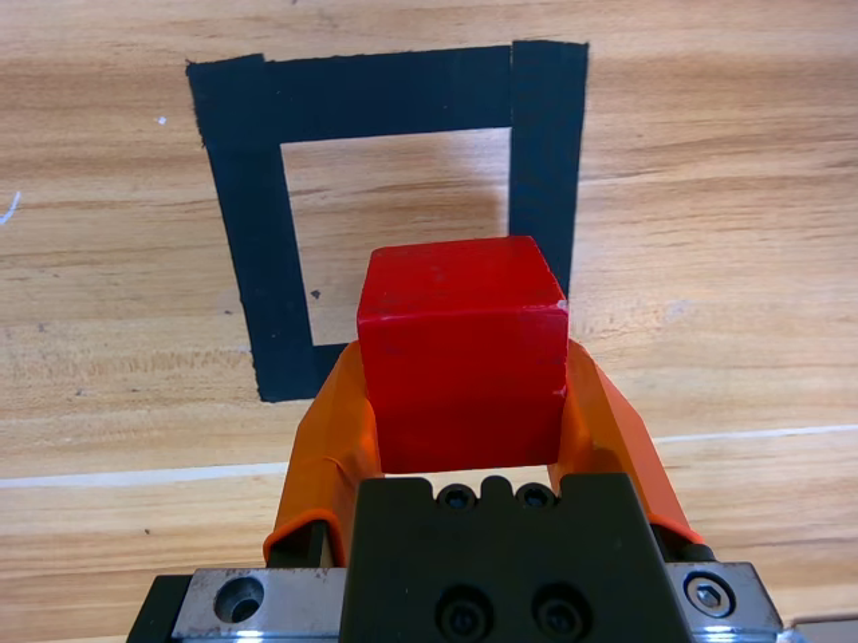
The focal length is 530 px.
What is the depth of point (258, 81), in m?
0.134
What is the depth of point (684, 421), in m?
0.190
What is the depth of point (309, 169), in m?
0.145
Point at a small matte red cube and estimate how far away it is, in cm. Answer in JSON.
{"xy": [463, 320], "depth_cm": 9.8}
